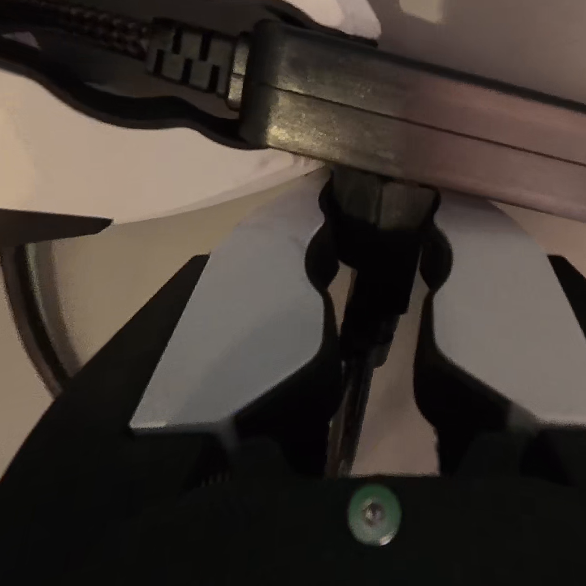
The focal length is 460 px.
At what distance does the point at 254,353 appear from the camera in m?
0.080

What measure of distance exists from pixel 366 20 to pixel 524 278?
6.8cm

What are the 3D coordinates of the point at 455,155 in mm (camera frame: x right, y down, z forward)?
(34, -29, 86)

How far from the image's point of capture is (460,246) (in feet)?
0.299

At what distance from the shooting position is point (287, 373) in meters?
0.075

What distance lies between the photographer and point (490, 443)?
0.202ft

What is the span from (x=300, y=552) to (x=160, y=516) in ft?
0.054

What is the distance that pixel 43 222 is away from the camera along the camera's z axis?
10.0cm

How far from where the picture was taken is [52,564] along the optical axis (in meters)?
0.063

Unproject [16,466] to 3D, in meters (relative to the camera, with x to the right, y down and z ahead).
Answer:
(-0.034, 0.020, 0.073)

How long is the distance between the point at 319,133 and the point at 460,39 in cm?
6.8

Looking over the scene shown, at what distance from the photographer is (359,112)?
0.087 meters

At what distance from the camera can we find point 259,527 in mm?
57

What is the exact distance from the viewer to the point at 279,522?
2.25 inches

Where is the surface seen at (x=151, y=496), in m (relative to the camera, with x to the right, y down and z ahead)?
(-0.016, 0.023, 0.066)
